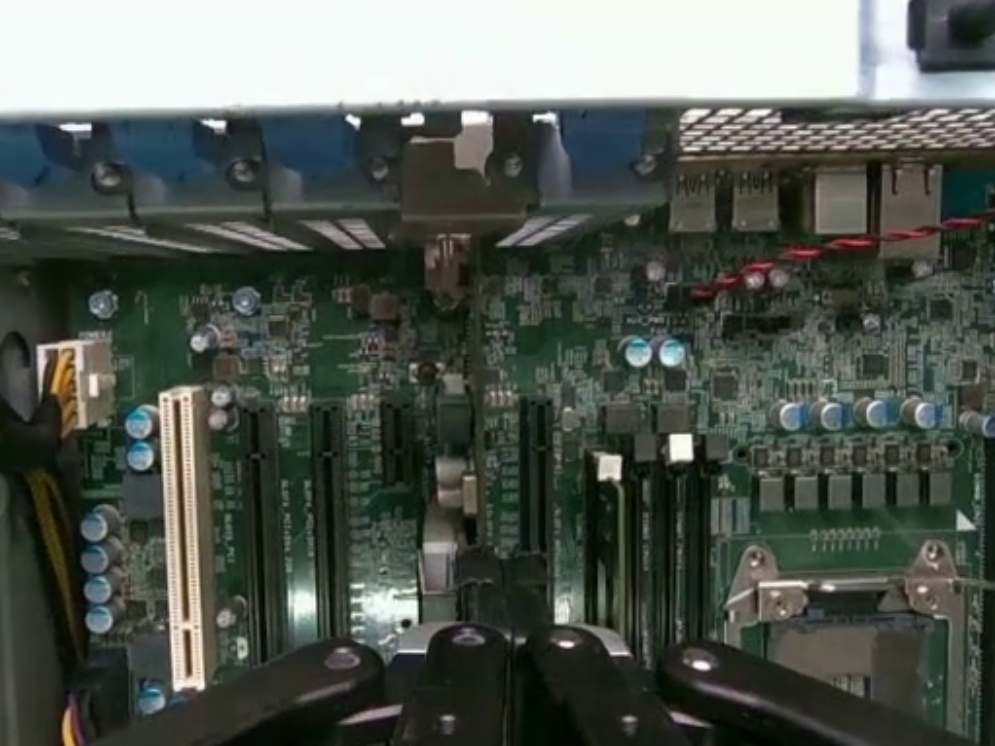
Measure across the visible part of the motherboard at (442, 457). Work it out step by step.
True size ≈ 27.7 cm
Opposite edges: (82, 448), (987, 471)
Size in pixels = sqrt((987 - 82)^2 + (471 - 448)^2) = 905 px
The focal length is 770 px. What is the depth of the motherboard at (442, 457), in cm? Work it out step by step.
Depth = focal length * true size / size in pixels = 770 * 27.7 / 905 = 23.6 cm
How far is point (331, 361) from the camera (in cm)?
22.8
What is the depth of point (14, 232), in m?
0.14
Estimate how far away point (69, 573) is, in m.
0.22
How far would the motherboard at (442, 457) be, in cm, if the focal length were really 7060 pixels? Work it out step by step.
Depth = focal length * true size / size in pixels = 7060 * 27.7 / 905 = 216.1 cm
